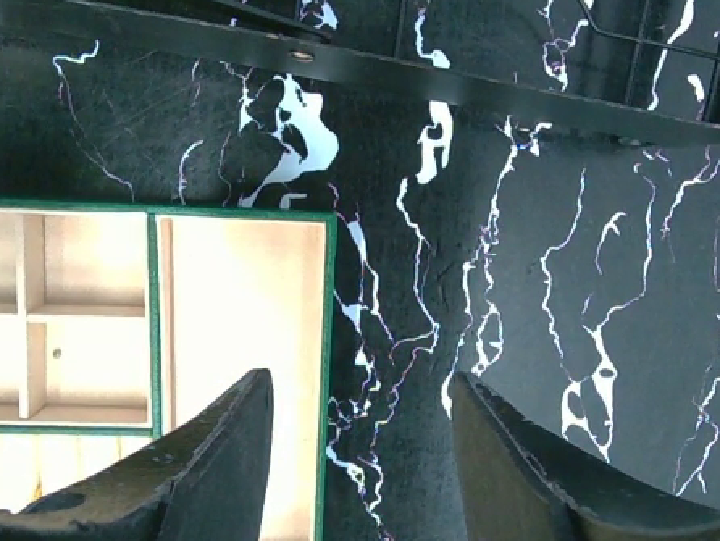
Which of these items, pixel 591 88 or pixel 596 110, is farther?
pixel 591 88

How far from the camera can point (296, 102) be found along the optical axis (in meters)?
0.254

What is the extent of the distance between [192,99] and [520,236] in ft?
0.473

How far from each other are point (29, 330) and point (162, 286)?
0.053 metres

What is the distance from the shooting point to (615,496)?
7.4 cm

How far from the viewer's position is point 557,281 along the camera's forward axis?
272 mm

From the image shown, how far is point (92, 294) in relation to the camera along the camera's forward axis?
0.253 m

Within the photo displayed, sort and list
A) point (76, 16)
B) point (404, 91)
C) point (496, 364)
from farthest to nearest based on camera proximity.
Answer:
point (496, 364) → point (404, 91) → point (76, 16)

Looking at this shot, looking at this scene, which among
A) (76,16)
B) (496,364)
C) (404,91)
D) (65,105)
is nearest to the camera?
(76,16)

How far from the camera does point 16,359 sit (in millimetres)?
252

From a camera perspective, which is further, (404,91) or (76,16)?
(404,91)

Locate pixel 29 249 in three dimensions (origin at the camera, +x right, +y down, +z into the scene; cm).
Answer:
(-12.5, -0.8, 24.0)

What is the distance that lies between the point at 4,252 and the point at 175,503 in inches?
8.35

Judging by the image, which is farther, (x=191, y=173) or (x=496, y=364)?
(x=496, y=364)

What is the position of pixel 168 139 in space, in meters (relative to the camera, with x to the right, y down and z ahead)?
(-0.075, -0.051, 0.252)

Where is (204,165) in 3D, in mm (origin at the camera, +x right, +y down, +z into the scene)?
(-62, -42, 254)

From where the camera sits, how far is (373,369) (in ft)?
0.887

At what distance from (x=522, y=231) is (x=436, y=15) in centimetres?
9.4

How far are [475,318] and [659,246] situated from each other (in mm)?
87

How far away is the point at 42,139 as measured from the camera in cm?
24.8

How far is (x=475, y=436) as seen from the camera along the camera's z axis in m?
0.116

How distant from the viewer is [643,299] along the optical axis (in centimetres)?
27.6

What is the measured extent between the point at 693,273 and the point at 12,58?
29.3 cm
